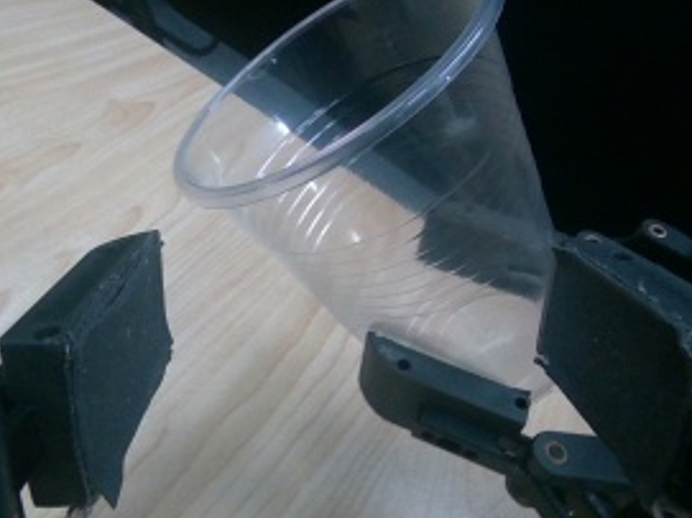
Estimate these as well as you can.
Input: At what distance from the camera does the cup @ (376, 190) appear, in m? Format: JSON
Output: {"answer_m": 0.097}
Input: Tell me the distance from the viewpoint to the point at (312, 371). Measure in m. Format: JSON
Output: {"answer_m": 0.270}
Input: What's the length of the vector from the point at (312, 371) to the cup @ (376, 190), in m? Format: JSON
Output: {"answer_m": 0.186}
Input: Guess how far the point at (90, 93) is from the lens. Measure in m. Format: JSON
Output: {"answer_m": 0.343}
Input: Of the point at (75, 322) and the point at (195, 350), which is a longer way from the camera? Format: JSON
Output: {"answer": "point at (195, 350)"}
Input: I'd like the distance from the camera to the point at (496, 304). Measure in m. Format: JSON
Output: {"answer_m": 0.125}
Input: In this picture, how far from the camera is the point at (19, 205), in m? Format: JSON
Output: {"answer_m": 0.266}
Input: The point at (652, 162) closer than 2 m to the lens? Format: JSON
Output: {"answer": true}
